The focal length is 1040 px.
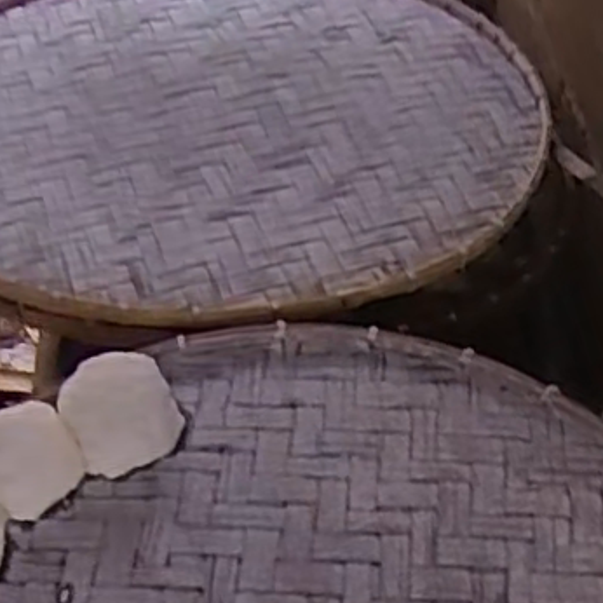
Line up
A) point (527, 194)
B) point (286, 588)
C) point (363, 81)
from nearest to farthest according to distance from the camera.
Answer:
1. point (286, 588)
2. point (527, 194)
3. point (363, 81)

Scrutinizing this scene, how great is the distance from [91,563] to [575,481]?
1.220ft

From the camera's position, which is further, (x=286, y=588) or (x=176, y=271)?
(x=176, y=271)

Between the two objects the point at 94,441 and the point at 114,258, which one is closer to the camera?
the point at 94,441

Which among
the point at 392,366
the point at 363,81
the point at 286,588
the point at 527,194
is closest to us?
the point at 286,588

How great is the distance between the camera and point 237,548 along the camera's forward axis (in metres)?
0.76

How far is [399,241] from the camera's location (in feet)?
3.19

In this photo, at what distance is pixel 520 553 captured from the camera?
0.75m

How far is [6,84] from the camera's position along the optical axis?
1.12 m

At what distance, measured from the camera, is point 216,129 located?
1.07m

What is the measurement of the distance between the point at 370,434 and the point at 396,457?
0.096 feet

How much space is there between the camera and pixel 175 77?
1.13 meters

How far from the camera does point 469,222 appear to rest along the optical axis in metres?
1.00

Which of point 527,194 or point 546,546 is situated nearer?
point 546,546

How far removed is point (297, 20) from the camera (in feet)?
4.13

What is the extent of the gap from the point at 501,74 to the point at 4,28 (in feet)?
1.81

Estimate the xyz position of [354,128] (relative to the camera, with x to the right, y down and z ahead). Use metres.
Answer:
(0.055, -0.174, 1.082)

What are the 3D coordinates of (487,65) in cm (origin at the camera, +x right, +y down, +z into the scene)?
(21.4, -26.8, 122.0)

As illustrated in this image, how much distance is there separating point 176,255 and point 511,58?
51.1 cm

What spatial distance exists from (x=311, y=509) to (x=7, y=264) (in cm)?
35.3

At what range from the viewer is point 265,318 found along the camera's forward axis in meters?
0.88

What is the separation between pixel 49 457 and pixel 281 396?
0.606ft

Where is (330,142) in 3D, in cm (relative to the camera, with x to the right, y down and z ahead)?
(3.0, -15.8, 106.7)
